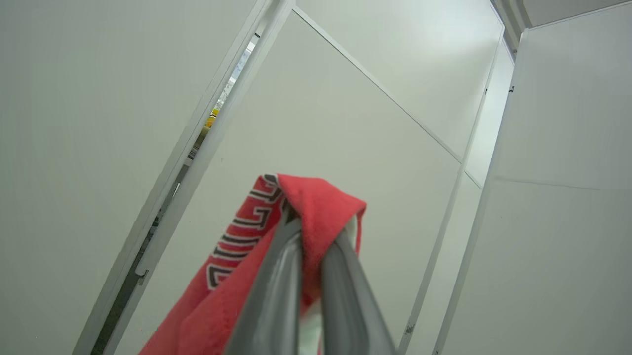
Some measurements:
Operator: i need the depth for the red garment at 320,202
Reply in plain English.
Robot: Roughly 8.1 cm from the viewpoint.
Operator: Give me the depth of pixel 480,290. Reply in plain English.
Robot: Close to 71.1 cm.
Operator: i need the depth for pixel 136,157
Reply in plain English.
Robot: Close to 47.9 cm.
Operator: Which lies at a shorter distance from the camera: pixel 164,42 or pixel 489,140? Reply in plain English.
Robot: Pixel 164,42 is nearer.
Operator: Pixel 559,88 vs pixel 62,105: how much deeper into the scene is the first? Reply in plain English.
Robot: 35.6 cm.
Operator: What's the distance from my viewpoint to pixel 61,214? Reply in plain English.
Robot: About 42.1 cm from the camera.
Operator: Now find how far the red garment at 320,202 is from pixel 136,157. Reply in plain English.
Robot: Best guess: 54.0 cm.
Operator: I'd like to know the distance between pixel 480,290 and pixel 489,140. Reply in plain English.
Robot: Somewhere around 81.1 cm.
